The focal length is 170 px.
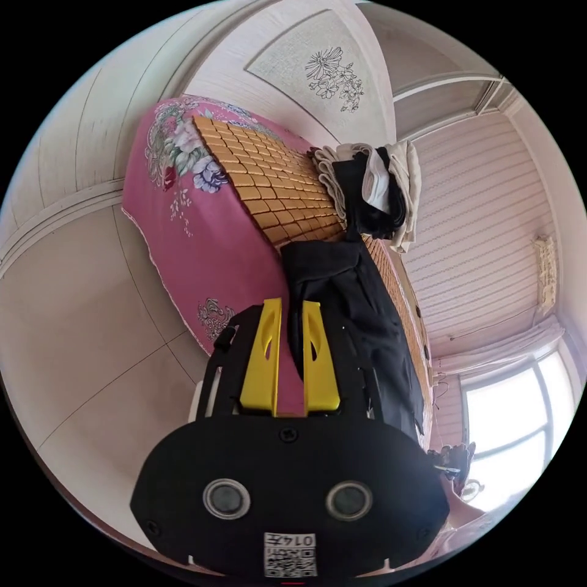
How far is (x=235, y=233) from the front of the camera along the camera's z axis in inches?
7.22

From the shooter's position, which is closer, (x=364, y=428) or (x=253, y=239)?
(x=364, y=428)

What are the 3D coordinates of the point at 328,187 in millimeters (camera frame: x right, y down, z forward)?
(88, -302, 401)

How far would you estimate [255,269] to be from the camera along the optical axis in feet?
0.629

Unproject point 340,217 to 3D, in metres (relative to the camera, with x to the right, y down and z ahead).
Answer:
(0.121, -0.219, 0.418)

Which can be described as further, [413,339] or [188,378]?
[413,339]

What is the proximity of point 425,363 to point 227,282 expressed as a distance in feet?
4.931

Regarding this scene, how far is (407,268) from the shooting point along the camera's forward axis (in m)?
1.704

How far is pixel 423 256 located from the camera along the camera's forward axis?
1.544 metres

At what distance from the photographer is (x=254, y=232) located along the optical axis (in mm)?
185

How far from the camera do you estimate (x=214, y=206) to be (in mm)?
176

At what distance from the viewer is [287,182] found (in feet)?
0.885

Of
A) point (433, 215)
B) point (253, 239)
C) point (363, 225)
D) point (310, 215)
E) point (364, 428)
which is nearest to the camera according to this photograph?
point (364, 428)

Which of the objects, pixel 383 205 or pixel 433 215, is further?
pixel 433 215

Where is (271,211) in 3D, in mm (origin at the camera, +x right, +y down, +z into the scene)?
(-32, -117, 210)

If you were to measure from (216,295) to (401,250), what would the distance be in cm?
54.5

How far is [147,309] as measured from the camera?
1.413 ft

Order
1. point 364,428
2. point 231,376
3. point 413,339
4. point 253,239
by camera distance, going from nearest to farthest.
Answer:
point 364,428 < point 231,376 < point 253,239 < point 413,339

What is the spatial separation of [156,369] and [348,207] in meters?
0.718

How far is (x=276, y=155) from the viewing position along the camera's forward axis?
11.07 inches

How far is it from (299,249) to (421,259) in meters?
1.994

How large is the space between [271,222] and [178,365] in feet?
1.716

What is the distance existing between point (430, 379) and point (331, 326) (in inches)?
68.02
